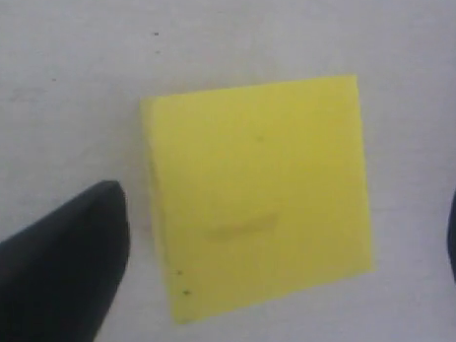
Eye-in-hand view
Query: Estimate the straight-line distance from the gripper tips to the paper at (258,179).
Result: approximately 1.7 cm
